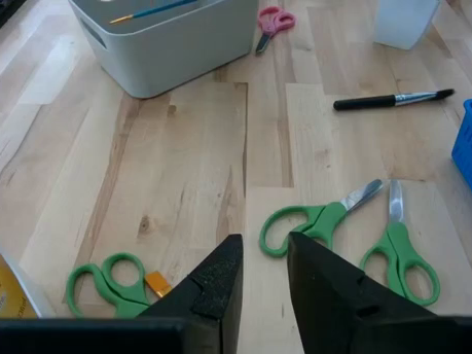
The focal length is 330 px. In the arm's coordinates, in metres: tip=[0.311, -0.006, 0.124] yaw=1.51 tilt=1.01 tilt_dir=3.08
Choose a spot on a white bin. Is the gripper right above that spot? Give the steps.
White bin: pixel (155, 50)
Spot straight below the gripper: (252, 346)
Error right in the image ≈ -0.090 m
Error up in the image ≈ 0.261 m
Image right, in the arm's axes = (cos(yaw), sin(yaw)) = (cos(1.51), sin(1.51)) = (0.061, 0.998)
Image up, in the arm's axes = (-sin(yaw), cos(yaw)) = (-0.998, 0.061)
Move = error right × image right + error up × image up = -0.090 × (0.061, 0.998) + 0.261 × (-0.998, 0.061) = (-0.266, -0.074) m
New position = tip + move = (0.311, -0.006) + (-0.266, -0.074) = (0.045, -0.080) m
Distance to move = √((-0.266)² + (-0.074)²) = 0.276 m
Lined up (within 0.02 m)? 0.276 ≥ 0.02, so no
